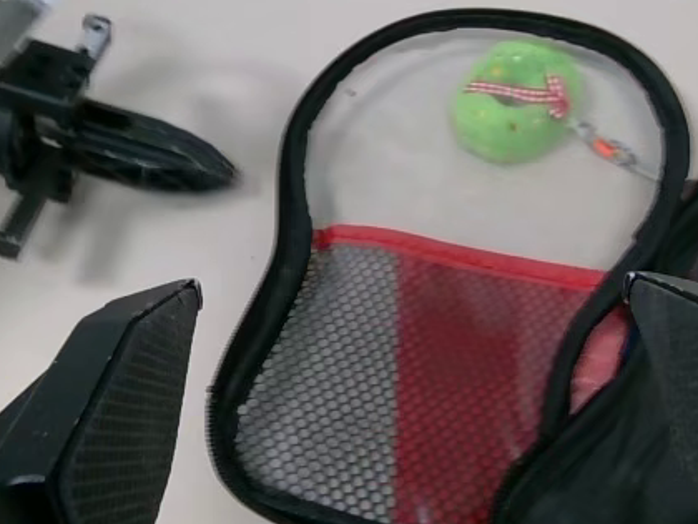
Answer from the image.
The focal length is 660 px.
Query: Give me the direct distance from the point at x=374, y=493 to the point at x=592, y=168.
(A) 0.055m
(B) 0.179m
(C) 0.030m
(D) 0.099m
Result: (B) 0.179m
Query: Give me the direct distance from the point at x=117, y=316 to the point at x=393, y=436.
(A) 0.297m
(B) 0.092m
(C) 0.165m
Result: (C) 0.165m
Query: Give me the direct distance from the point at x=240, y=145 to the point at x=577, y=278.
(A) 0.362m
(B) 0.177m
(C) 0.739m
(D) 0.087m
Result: (B) 0.177m
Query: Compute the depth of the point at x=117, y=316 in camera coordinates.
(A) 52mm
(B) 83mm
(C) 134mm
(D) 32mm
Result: (B) 83mm
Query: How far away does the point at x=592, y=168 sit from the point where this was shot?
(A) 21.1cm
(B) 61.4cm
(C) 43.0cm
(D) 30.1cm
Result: (D) 30.1cm
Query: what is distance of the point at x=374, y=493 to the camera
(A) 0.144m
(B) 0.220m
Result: (B) 0.220m
